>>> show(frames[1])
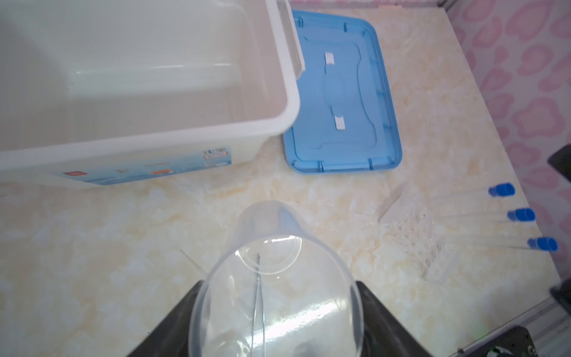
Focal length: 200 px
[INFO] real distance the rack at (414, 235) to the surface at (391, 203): 2.8 in
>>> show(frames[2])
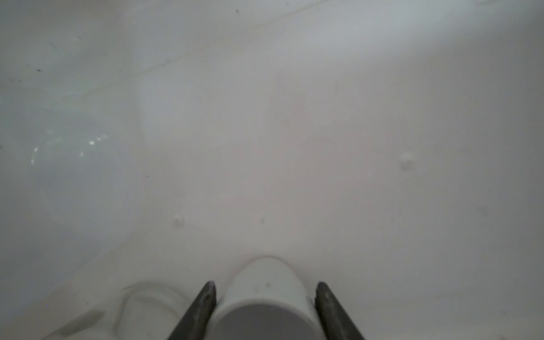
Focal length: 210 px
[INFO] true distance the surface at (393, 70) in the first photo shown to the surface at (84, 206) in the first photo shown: 25.2 in
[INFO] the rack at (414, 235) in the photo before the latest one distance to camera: 15.3 in
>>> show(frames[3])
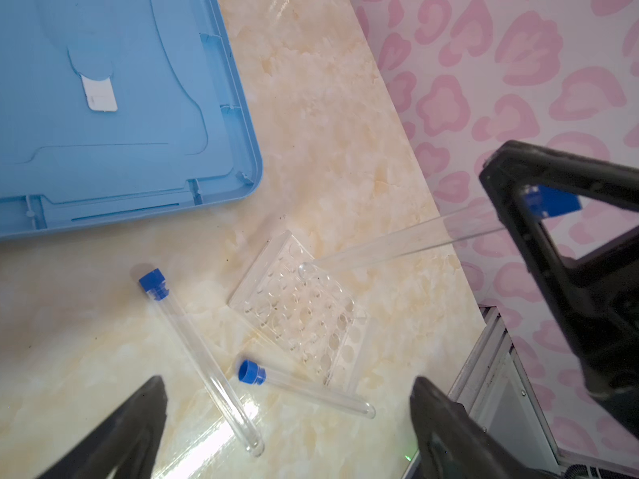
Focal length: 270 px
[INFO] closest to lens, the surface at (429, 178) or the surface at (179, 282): the surface at (179, 282)
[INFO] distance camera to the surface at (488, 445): 2.7 in
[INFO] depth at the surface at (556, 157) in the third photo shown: 4.4 in
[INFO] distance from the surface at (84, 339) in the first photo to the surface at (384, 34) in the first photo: 30.2 in
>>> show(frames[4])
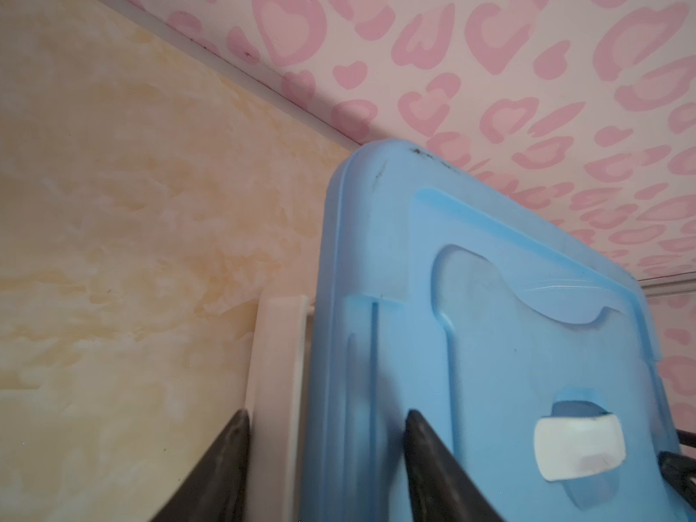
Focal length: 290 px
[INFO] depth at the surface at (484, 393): 5.1 in
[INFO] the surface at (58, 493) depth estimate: 6.3 in
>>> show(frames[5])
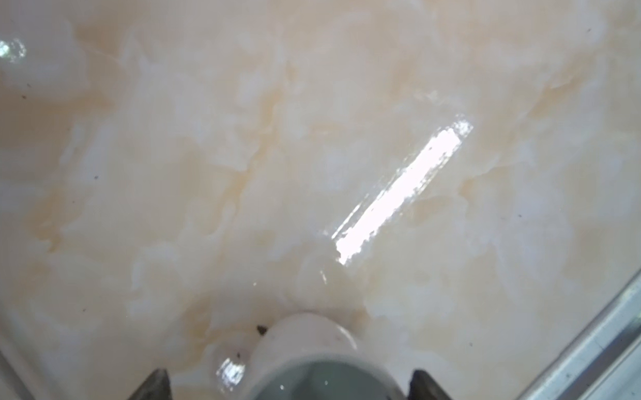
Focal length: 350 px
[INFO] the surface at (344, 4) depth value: 4.3 in
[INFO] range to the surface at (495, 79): 4.8 in
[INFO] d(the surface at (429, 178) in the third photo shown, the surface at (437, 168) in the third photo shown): 0.9 in
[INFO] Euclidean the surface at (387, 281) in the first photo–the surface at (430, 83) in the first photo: 17.3 in
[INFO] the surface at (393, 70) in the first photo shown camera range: 18.4 in
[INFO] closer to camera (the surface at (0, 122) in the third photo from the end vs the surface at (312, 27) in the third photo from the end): the surface at (0, 122) in the third photo from the end
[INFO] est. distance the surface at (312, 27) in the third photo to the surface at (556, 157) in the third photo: 15.1 in
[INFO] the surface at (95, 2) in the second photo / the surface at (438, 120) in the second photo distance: 6.0 in
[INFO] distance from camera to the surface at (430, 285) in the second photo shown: 4.1 in
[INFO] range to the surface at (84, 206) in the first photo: 11.5 in
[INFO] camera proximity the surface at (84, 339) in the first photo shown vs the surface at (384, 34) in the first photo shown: the surface at (84, 339) in the first photo shown
